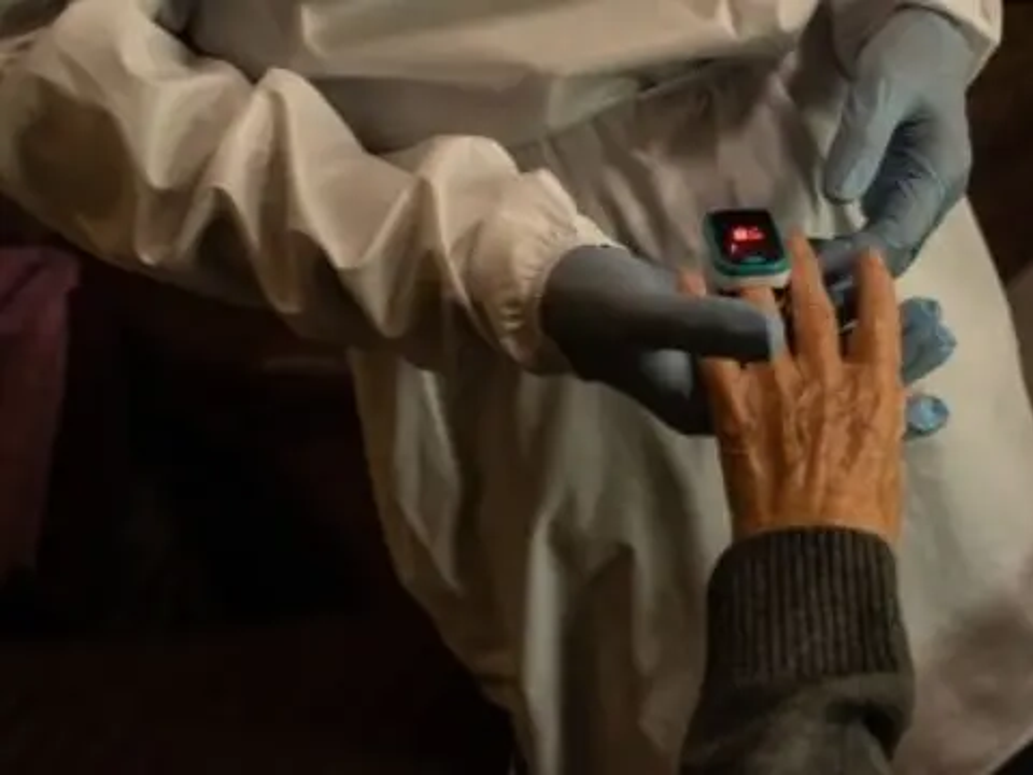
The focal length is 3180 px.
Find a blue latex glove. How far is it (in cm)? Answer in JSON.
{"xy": [683, 330], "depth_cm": 169.3}
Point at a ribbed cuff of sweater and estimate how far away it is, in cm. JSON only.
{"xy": [805, 608], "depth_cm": 164.4}
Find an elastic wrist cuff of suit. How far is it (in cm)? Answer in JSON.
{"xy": [524, 270], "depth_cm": 172.4}
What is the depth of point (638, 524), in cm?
192.4
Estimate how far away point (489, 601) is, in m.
2.014
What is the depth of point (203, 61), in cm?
183.7
